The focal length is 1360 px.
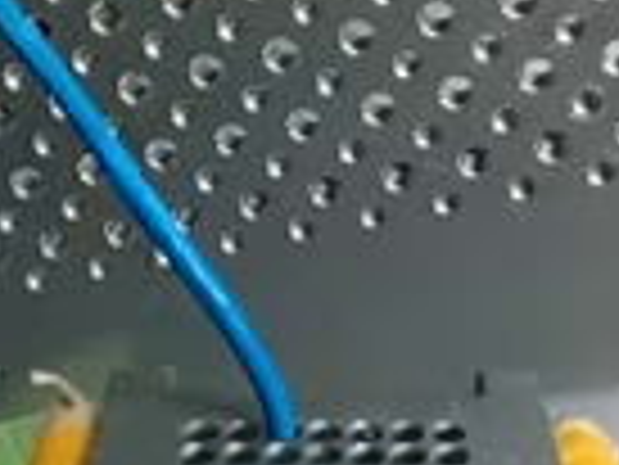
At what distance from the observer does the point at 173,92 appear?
13.80 inches

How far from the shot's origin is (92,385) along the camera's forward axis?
1.338ft

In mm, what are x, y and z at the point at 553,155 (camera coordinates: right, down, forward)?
(62, -20, 348)

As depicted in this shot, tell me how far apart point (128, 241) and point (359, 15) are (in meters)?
0.095

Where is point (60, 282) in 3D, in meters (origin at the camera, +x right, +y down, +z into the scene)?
(-0.071, 0.014, 0.388)

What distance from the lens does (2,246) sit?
38.5 cm

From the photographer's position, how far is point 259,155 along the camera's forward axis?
1.169 feet

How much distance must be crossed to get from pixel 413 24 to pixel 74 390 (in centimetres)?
15.6

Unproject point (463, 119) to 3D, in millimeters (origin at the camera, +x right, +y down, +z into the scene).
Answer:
(39, -28, 343)

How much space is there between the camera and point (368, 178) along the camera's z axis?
0.355 m

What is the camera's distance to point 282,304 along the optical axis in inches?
15.02

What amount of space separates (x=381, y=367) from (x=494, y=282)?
4.4 cm

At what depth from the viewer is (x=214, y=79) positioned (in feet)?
1.145

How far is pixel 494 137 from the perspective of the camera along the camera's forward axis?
0.344 meters

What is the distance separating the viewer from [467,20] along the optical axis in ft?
1.079

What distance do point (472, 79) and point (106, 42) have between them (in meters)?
0.093

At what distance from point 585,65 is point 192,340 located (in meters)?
0.139

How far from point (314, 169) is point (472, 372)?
0.078 m
